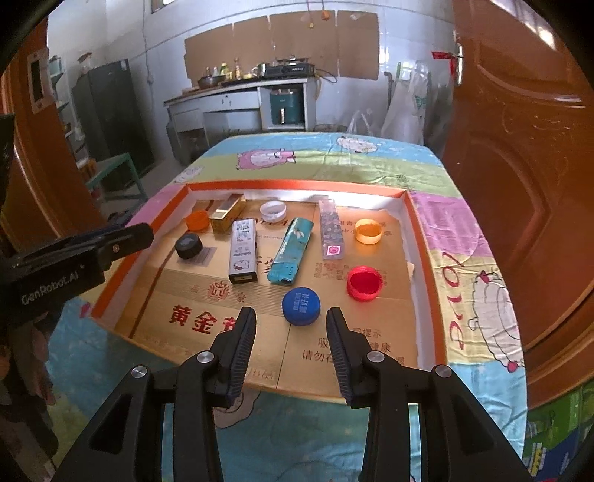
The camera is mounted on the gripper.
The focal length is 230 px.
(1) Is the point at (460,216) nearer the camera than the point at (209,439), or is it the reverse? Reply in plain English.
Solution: the point at (209,439)
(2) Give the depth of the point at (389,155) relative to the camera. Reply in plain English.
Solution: Estimated at 40.3 centimetres.
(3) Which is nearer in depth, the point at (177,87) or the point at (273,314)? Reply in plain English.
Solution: The closer one is the point at (273,314).
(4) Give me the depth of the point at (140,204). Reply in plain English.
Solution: That's 141.5 centimetres.
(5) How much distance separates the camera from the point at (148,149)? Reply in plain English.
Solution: About 214.5 centimetres from the camera.
